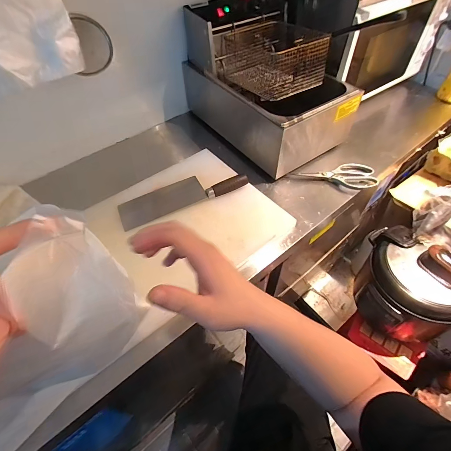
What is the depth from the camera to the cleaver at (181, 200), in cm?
65.3
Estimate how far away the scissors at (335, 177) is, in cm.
71.3
